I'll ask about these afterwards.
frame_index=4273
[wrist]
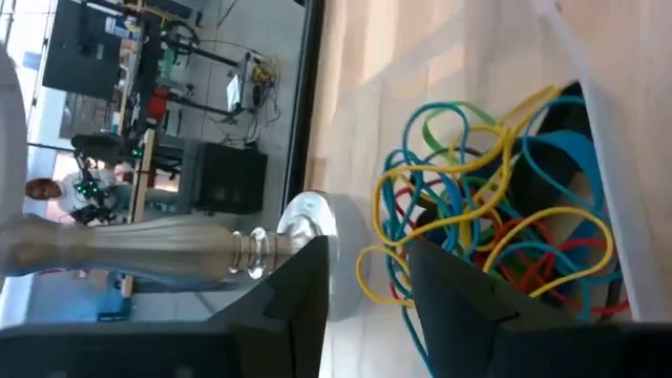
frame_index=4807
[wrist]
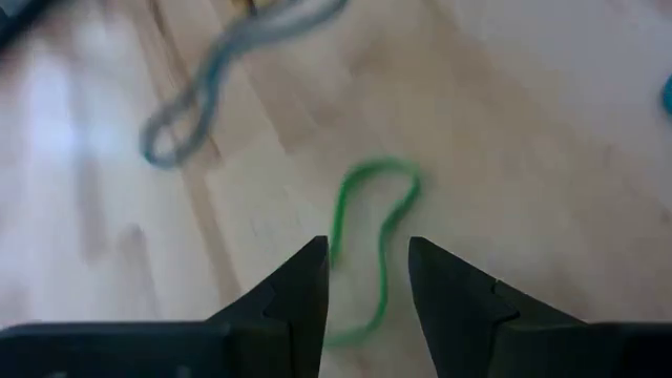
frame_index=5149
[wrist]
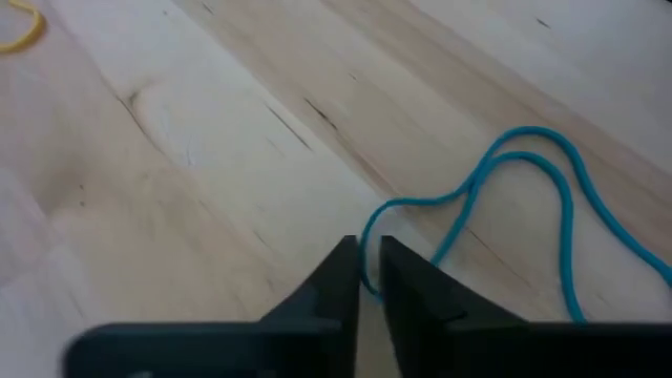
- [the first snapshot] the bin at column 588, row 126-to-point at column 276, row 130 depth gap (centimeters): 249
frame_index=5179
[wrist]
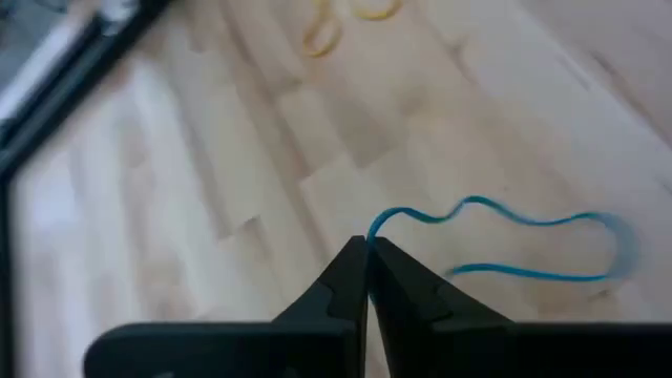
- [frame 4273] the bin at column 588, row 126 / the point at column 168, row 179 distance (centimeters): 316
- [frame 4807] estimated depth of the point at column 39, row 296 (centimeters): 19
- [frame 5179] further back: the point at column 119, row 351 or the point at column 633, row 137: point at column 633, row 137
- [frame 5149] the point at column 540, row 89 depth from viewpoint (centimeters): 12
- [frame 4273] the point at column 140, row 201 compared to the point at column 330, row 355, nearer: point at column 330, row 355
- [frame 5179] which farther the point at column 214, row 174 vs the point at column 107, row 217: point at column 107, row 217
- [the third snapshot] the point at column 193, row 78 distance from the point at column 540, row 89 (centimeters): 13
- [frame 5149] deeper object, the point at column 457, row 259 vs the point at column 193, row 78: point at column 193, row 78
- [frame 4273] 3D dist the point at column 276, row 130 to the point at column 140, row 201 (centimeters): 121
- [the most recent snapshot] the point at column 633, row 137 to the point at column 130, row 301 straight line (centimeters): 38
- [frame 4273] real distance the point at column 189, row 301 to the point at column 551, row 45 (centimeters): 386
